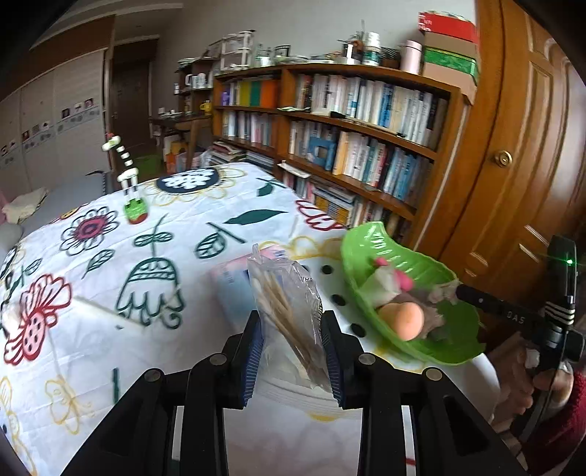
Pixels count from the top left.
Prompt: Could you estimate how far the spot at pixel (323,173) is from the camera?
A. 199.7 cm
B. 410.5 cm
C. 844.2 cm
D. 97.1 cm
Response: D

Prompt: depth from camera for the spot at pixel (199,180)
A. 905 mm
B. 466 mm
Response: B

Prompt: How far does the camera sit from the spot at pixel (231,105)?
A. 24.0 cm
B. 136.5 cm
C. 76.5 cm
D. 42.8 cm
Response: B

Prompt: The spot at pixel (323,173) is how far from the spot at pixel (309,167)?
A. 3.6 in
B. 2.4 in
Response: A

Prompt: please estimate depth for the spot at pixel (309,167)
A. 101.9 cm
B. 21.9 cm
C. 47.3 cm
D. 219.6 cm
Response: A

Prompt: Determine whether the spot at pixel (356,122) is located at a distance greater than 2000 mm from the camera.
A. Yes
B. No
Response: B

